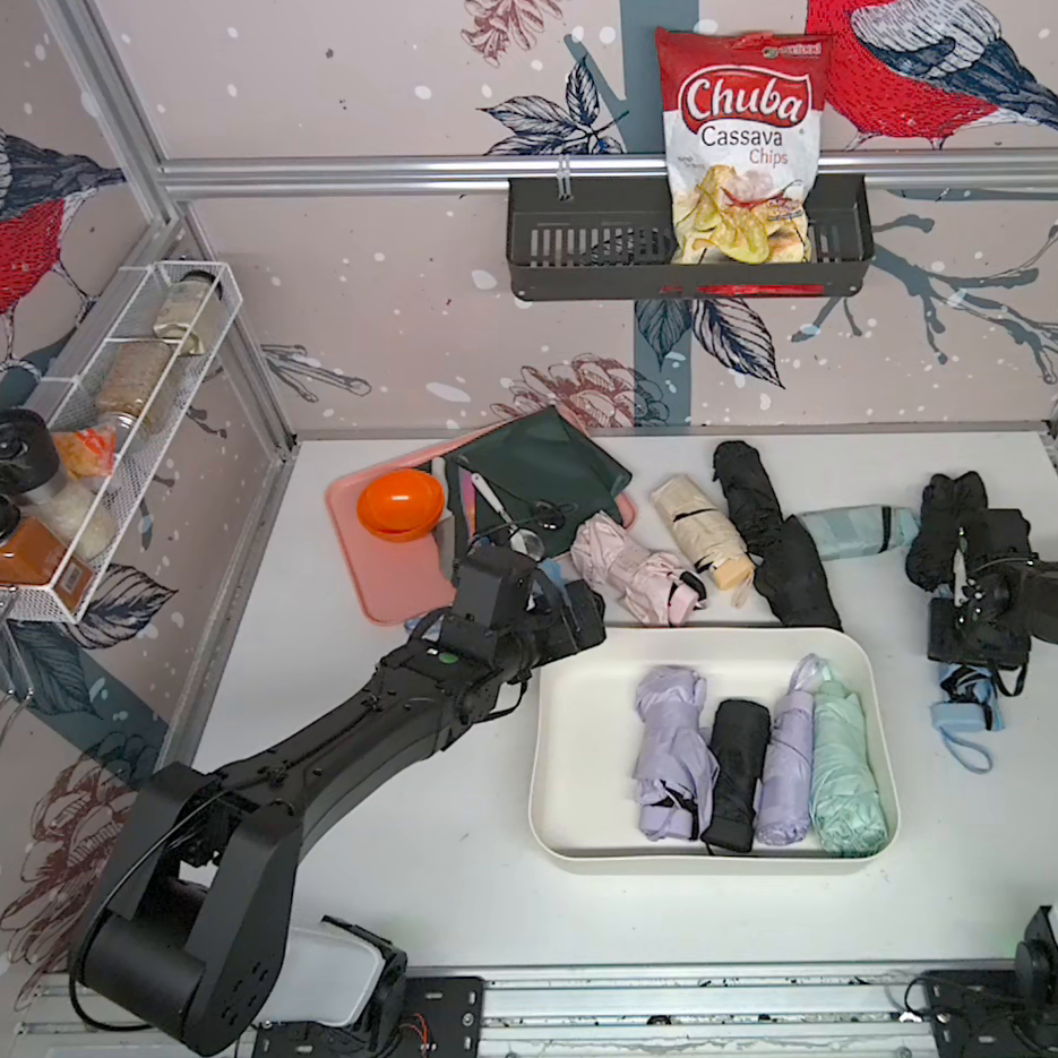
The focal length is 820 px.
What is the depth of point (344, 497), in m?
1.149
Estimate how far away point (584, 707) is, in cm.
94.2
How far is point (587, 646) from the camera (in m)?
0.810
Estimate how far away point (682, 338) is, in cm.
117.8
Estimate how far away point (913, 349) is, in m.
1.199
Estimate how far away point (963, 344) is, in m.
1.192
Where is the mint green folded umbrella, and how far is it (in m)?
(848, 817), 0.801 m
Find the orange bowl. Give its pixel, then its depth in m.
(401, 506), 1.097 m
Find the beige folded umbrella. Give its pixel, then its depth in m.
(697, 529), 1.070 m
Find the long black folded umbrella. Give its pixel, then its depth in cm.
(790, 578), 101.0 cm
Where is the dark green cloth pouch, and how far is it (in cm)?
(542, 459), 119.6 cm
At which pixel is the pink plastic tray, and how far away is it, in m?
(389, 578), 1.071 m
